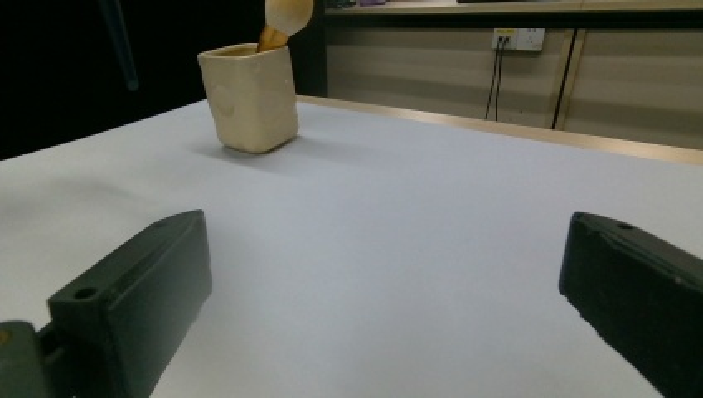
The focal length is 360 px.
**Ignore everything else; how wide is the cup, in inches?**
3.8

